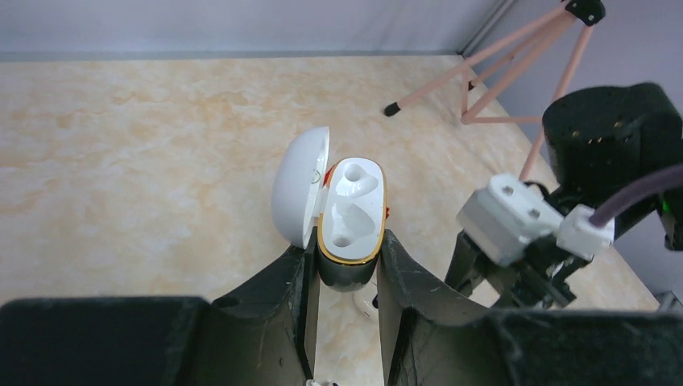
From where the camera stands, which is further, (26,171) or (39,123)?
(39,123)

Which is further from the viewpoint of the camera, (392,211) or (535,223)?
(392,211)

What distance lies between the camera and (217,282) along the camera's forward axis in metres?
0.360

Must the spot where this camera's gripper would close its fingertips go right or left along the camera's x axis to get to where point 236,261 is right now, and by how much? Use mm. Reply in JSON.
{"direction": "left", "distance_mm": 121}

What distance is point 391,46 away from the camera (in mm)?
778

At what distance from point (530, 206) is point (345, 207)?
0.129 meters

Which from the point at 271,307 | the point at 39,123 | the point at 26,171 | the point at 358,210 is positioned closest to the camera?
the point at 271,307

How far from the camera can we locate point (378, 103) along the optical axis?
0.639 metres

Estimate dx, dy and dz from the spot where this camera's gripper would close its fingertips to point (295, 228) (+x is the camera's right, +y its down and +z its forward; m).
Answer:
(-0.016, -0.008, -0.039)

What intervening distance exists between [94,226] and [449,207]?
479mm

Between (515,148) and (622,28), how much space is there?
0.296 metres

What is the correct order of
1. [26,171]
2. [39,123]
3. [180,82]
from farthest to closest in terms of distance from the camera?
[180,82] > [39,123] > [26,171]

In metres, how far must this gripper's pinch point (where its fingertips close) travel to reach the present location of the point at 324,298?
0.273

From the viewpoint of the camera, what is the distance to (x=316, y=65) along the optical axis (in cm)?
61.9

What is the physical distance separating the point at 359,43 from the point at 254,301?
721 millimetres

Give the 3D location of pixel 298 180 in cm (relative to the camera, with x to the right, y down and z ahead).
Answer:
(-1.6, -0.4, 11.3)

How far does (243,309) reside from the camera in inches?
2.77

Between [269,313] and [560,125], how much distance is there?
0.237 meters

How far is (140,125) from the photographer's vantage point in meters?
0.413

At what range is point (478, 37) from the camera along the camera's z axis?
35.55 inches

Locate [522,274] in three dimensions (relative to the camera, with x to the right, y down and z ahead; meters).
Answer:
(0.115, 0.054, 0.227)

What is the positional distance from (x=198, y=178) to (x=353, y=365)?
0.276 m

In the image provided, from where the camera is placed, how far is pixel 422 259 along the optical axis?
1.613ft

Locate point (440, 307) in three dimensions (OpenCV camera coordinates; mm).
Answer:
(20, 25, 76)

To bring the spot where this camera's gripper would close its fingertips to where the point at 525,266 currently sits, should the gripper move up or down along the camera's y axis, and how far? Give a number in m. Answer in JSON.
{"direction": "down", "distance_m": 0.027}

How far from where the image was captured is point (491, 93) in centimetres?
62.9
